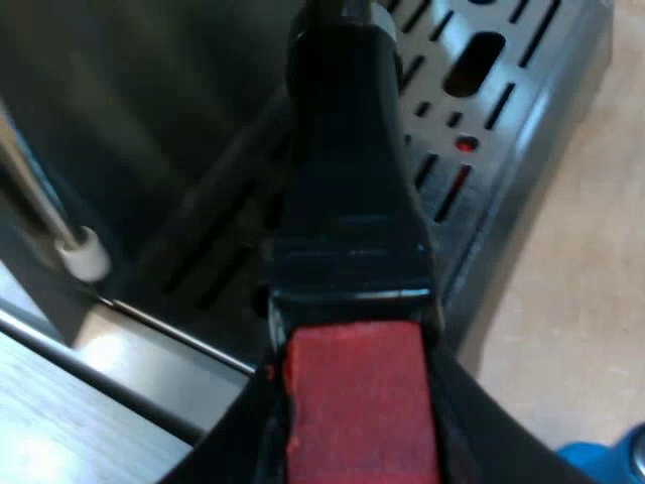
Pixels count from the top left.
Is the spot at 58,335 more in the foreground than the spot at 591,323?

Yes.

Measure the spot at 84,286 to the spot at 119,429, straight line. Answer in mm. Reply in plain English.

It comes to 52 mm.

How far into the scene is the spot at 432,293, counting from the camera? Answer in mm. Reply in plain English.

Estimated at 92 mm.

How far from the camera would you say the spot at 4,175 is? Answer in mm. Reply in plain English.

Close to 174 mm.

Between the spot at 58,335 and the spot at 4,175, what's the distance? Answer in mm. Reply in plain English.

roughly 67 mm

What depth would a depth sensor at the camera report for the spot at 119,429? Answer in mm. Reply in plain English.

Maybe 207 mm.

